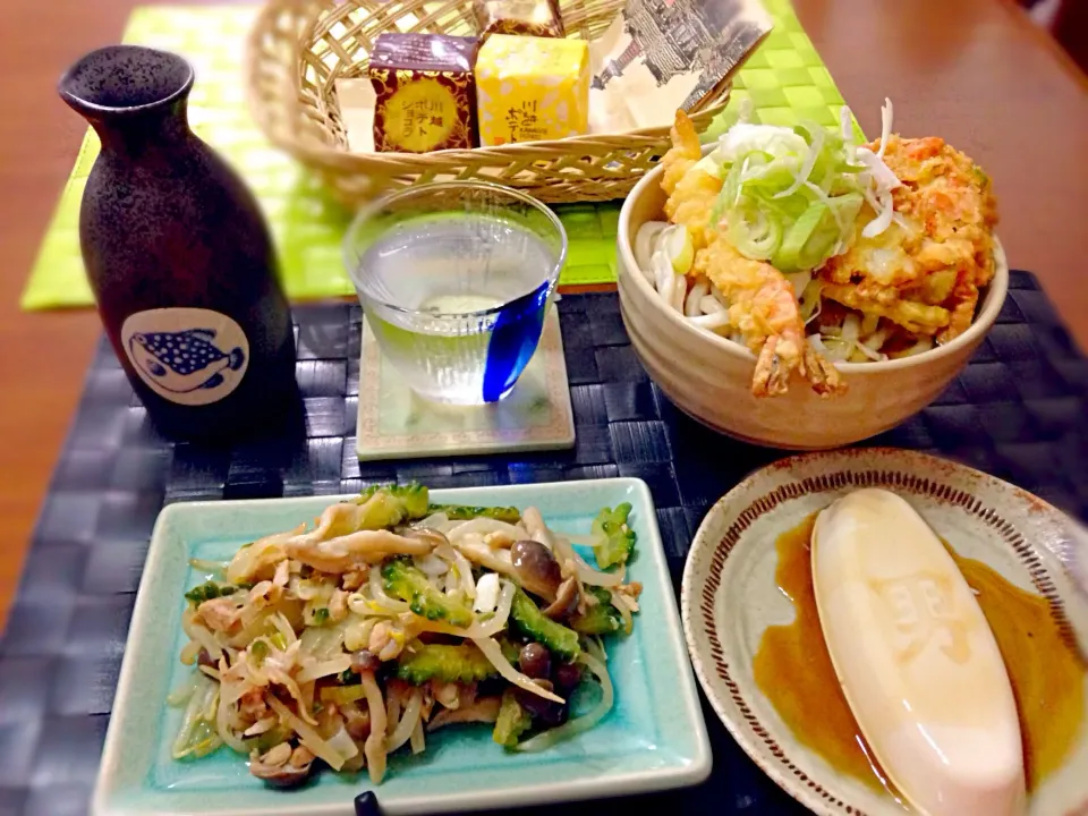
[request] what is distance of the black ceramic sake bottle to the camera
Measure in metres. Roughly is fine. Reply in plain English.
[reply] That's 0.41 m.
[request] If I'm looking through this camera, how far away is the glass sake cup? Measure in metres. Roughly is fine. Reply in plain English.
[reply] Roughly 0.50 m.
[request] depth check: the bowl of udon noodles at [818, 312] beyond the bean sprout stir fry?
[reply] Yes.
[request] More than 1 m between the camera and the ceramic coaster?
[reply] No.
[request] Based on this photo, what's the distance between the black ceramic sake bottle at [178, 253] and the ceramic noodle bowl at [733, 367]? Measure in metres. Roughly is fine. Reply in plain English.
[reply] Approximately 0.20 m.
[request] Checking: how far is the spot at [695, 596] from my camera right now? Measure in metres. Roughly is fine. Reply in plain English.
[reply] Roughly 0.39 m from the viewpoint.
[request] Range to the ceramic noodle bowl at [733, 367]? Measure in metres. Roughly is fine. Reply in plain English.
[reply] Roughly 0.41 m.
